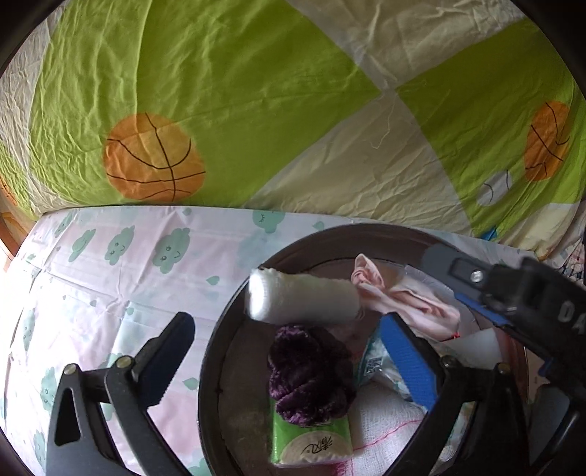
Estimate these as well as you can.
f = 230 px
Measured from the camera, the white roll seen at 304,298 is fourteen centimetres away.
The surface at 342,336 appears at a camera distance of sixteen centimetres.
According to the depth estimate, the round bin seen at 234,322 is fifteen centimetres from the camera.
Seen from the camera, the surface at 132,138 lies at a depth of eighteen centimetres.
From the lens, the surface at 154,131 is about eighteen centimetres away.
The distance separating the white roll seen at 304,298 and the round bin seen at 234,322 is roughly five centimetres.
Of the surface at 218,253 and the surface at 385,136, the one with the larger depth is the surface at 218,253.
